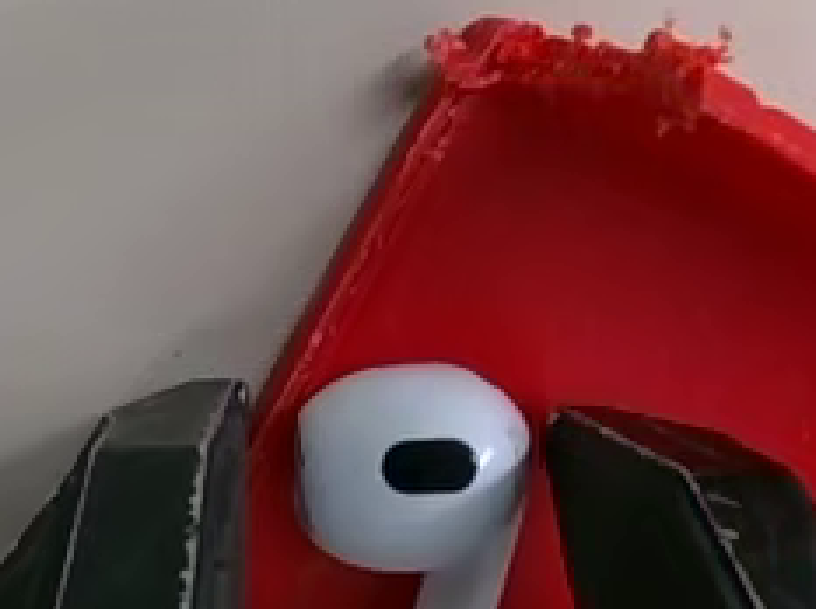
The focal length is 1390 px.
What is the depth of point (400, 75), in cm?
10.6
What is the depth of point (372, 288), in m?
0.106
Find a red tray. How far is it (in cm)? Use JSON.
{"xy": [597, 225], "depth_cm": 10.7}
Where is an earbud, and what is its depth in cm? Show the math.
Position in the image: (418, 446)
Edges: (327, 551), (513, 551)
Apparent size = 513 - 327 = 186 px
Real size ≈ 1.4 cm
Distance = focal length * real size / apparent size = 1390 * 1.4 / 186 = 10.5 cm
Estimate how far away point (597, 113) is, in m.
0.100
